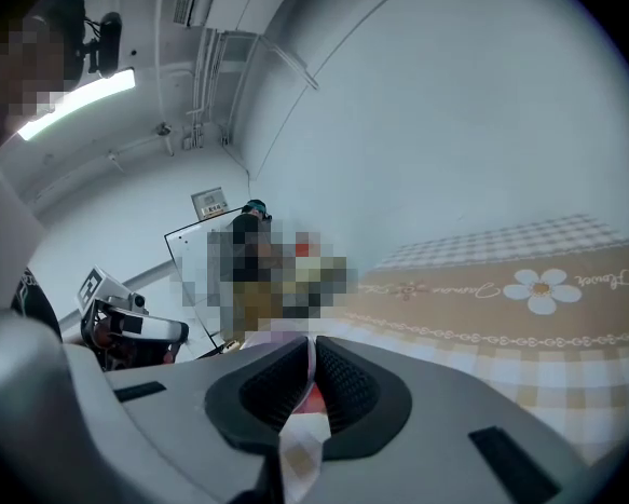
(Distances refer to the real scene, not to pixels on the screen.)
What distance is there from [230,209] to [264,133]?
1.21 m

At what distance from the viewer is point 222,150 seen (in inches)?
87.26

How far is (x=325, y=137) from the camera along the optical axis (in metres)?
1.10

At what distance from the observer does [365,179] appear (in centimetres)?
101.4

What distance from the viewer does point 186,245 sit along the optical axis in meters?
1.65

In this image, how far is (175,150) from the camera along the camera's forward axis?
1.79m

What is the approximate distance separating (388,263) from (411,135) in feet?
2.26

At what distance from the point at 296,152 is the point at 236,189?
140.7 centimetres

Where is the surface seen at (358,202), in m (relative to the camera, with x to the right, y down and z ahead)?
(0.319, -0.359, 1.129)

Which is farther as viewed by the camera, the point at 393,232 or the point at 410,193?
the point at 393,232

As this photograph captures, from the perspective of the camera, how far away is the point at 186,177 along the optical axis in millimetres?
1908

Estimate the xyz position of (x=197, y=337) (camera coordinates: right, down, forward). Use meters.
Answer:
(-1.586, 1.158, 1.760)

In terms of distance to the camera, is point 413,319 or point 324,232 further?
point 324,232

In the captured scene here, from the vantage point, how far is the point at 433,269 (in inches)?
19.50

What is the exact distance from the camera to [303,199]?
159.7cm

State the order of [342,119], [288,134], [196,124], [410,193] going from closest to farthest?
[410,193]
[342,119]
[288,134]
[196,124]

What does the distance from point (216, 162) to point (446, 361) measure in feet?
10.14

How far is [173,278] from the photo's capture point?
5.755 ft

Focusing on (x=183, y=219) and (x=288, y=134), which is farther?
(x=183, y=219)

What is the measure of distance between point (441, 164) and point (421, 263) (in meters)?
0.52

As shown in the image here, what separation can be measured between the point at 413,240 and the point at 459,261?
478 mm

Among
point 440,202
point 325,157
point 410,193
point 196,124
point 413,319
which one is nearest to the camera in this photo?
point 413,319

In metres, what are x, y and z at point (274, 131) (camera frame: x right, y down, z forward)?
(-0.416, -1.294, 1.483)
